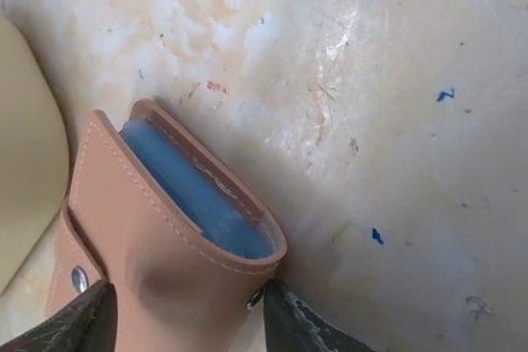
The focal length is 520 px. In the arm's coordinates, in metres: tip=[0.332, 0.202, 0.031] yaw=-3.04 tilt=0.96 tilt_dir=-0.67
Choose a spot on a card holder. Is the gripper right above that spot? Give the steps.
Card holder: pixel (131, 242)
Spot straight below the gripper: (190, 290)
Gap right in the picture: about -0.015 m
Gap up in the picture: about 0.014 m
Picture right, in the arm's axes = (cos(yaw), sin(yaw)) = (cos(-3.04), sin(-3.04)) = (-0.995, -0.101)
Picture up, in the arm's axes = (-sin(yaw), cos(yaw)) = (0.101, -0.995)
Move = gap right * picture right + gap up * picture up = -0.015 * (-0.995, -0.101) + 0.014 * (0.101, -0.995) = (0.016, -0.012) m
Target = tip + move = (0.332, 0.202) + (0.016, -0.012) = (0.348, 0.190) m
Distance to move = sqrt(0.016^2 + (-0.012)^2) = 0.02000 m
Lined up (within 0.02 m)? 0.02000 >= 0.02, so no
